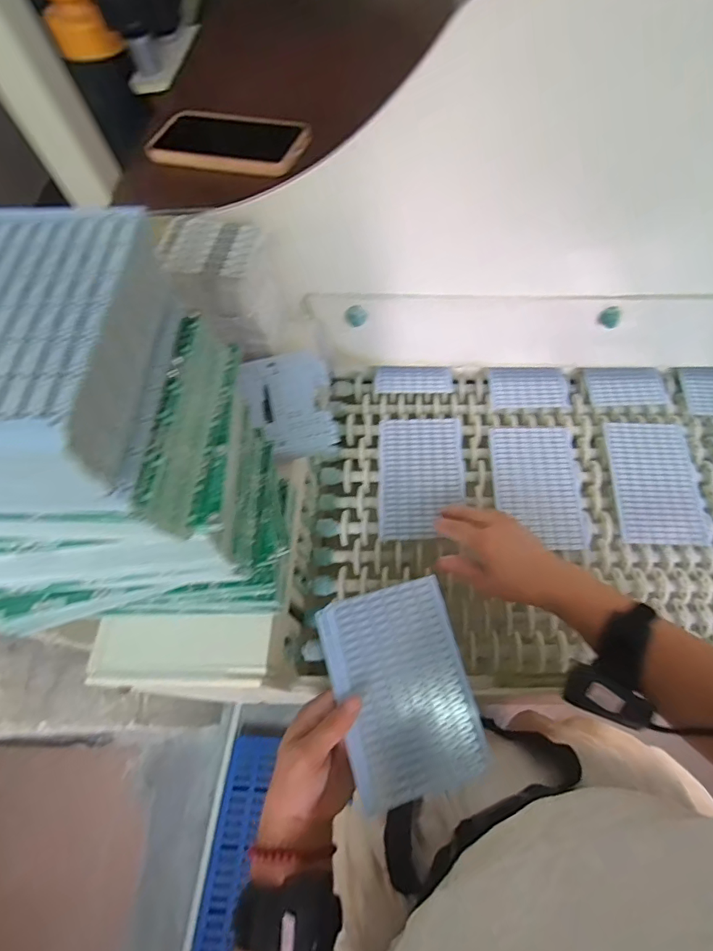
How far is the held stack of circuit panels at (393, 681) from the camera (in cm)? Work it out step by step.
Opposite edges: (373, 591), (431, 796)
Real span ≈ 18.2 cm
Span in pixels = √((431 - 373)² + (796 - 591)²) = 213 px
Focal length ≈ 490 px
Depth = focal length × real span / span in pixels = 490 × 18.2 / 213 = 41.9 cm
